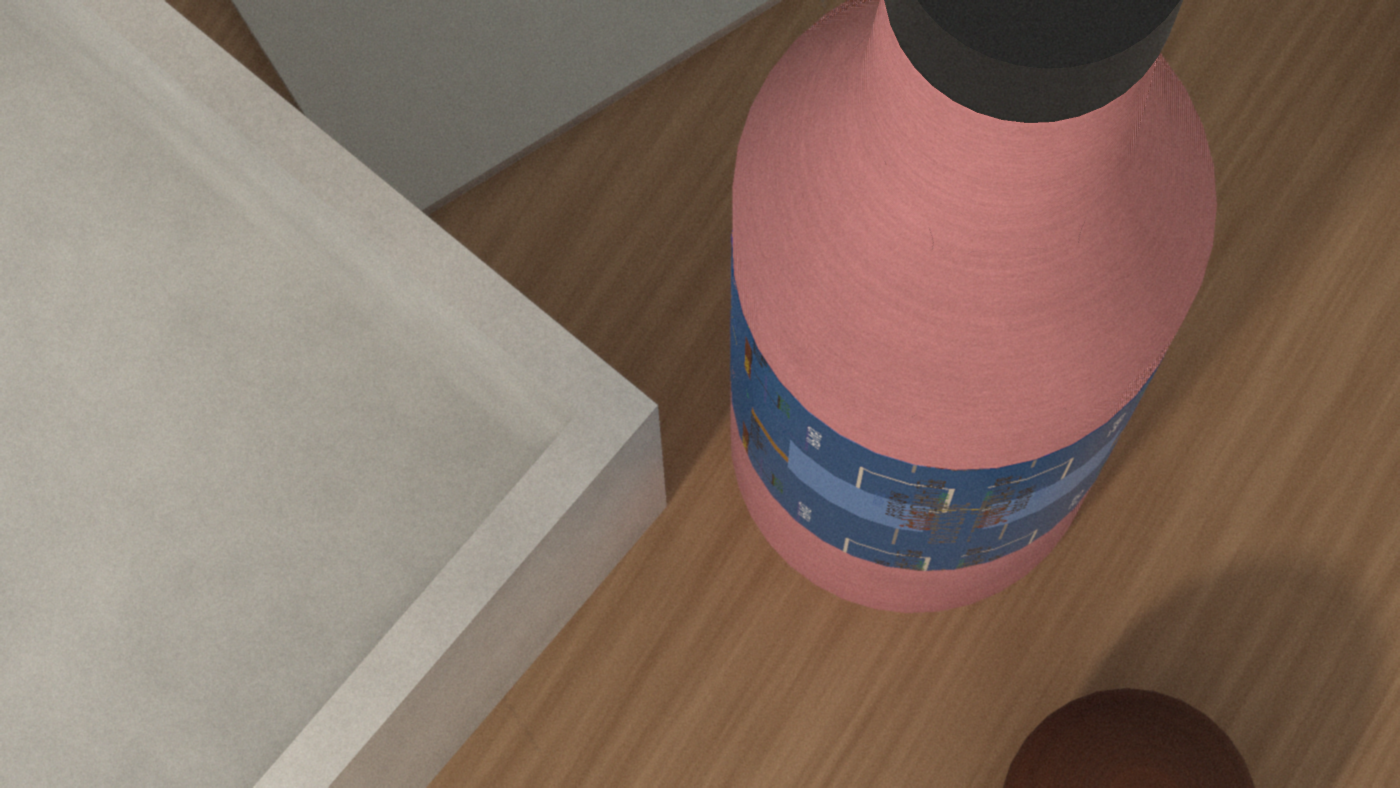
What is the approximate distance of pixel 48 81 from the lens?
0.552 m

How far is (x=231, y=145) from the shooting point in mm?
491

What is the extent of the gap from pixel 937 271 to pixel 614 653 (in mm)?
174

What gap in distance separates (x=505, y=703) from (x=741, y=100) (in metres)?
0.109

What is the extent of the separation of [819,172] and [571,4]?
7.15 inches

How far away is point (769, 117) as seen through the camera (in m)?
0.398

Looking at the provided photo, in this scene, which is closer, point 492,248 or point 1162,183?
point 1162,183

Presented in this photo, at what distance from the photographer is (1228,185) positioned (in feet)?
1.804

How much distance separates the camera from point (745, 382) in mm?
458

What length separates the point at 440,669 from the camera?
0.464m

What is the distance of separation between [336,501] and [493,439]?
28mm

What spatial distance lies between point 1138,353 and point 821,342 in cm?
3.9

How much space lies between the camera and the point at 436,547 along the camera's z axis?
53.4 centimetres

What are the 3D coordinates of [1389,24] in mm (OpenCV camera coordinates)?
(117, -63, 556)

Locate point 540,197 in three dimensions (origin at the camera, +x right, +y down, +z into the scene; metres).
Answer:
(-0.027, -0.033, 0.550)

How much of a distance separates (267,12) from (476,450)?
0.275 feet

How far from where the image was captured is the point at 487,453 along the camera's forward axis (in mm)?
537

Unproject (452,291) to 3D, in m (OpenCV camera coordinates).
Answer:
(-0.035, -0.015, 0.469)

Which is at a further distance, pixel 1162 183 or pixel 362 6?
pixel 362 6

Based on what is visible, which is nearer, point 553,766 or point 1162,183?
point 1162,183

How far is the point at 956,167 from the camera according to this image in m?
0.348
